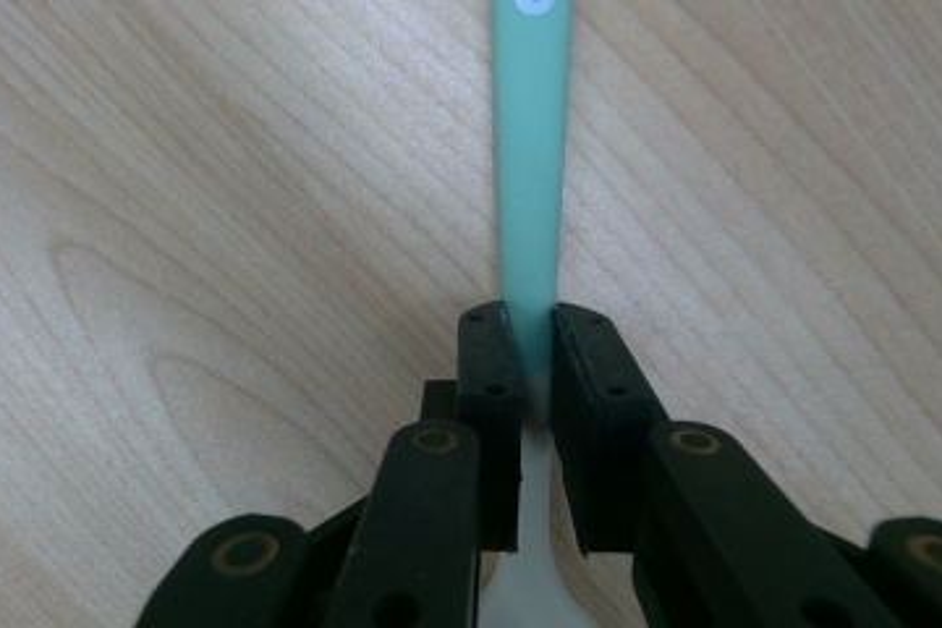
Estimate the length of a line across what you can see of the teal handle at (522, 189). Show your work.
True size ≈ 1.0 cm
Opposite edges: (498, 189), (561, 189)
Size in pixels = 561 − 498 = 63 px
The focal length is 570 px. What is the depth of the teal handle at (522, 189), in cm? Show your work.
Depth = focal length × true size / size in pixels = 570 × 1.0 / 63 = 9.0 cm
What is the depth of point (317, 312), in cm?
11.2
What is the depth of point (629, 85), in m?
0.110
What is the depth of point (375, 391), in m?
0.113
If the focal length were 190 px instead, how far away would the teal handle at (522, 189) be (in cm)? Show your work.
Depth = focal length × true size / size in pixels = 190 × 1.0 / 63 = 3.0 cm
